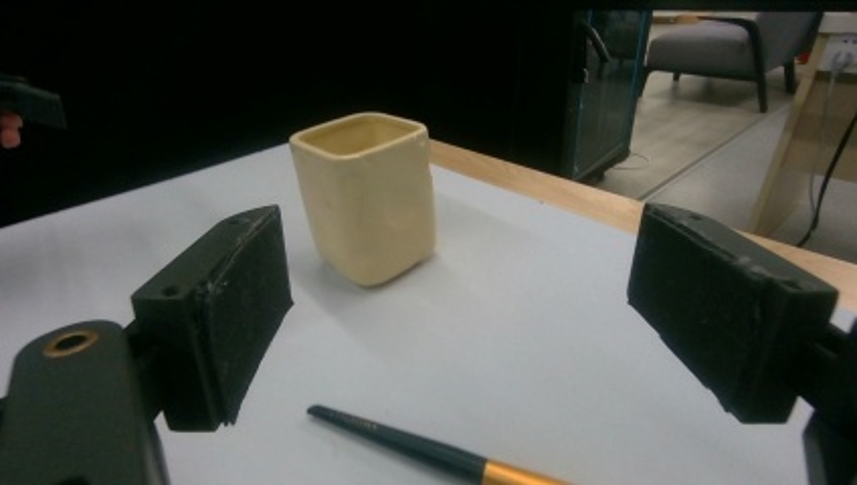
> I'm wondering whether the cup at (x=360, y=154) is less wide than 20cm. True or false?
True
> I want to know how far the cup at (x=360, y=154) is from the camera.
282mm
